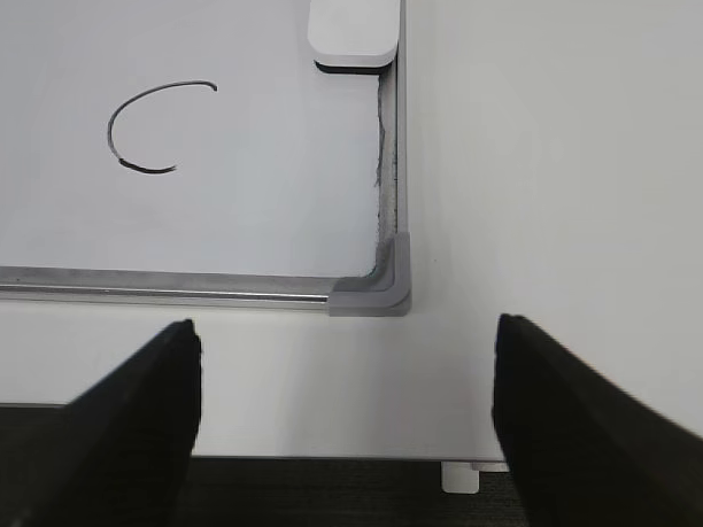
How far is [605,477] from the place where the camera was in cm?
7.5

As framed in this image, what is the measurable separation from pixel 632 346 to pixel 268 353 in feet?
0.643

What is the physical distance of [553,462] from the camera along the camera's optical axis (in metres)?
0.093

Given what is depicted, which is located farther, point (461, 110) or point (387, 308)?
point (461, 110)

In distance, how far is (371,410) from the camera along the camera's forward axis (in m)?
0.295

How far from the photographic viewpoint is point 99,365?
307 millimetres

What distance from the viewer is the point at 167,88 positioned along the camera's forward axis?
378mm

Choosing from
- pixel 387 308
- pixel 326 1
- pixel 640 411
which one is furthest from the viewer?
pixel 326 1

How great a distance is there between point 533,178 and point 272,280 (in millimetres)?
173

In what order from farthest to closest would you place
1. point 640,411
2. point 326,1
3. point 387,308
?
point 326,1, point 387,308, point 640,411

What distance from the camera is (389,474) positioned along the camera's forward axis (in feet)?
3.049

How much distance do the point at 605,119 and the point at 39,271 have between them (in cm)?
36.0

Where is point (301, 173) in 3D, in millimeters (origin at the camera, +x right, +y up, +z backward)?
(-31, 56, -349)

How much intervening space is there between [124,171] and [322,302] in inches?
6.06

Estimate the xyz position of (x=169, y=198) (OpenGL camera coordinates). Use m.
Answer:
(-0.111, 0.040, -0.343)

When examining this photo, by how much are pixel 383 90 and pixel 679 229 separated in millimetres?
201

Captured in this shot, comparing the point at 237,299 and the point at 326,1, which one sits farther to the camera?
the point at 326,1

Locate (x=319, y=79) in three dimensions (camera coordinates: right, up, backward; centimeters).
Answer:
(-2.2, 12.5, -38.0)

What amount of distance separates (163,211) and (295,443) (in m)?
0.157

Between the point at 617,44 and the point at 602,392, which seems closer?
the point at 602,392

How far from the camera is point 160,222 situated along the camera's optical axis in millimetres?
337

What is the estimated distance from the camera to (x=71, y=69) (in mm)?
386

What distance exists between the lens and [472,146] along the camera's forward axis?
0.361 m
